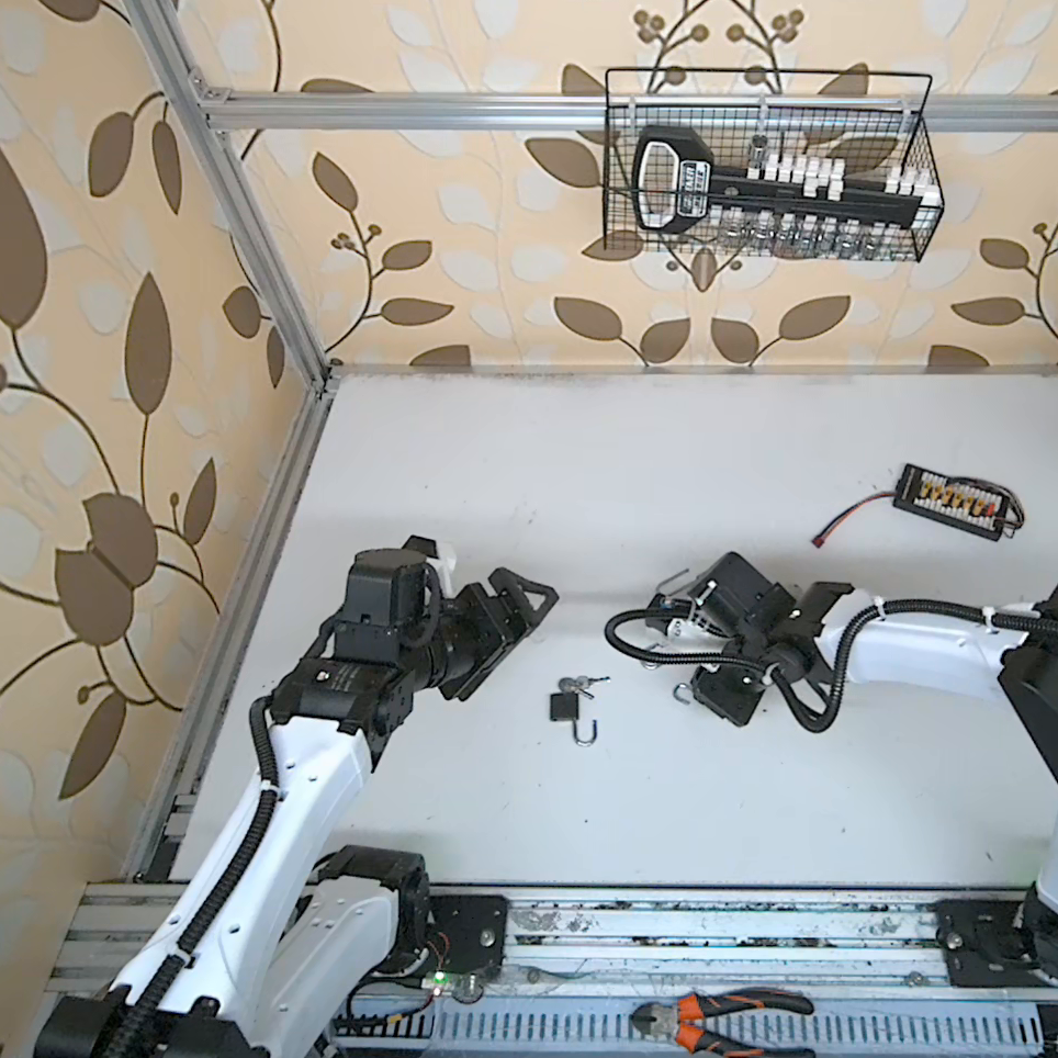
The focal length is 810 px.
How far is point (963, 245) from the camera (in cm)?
109.4
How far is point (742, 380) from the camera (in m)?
1.234
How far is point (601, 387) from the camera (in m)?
1.224
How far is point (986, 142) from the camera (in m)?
0.983
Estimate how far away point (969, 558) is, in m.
1.041
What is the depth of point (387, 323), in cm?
120.3
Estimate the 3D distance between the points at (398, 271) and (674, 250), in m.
0.387
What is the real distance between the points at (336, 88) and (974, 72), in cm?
73.1
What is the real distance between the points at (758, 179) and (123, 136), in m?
0.673
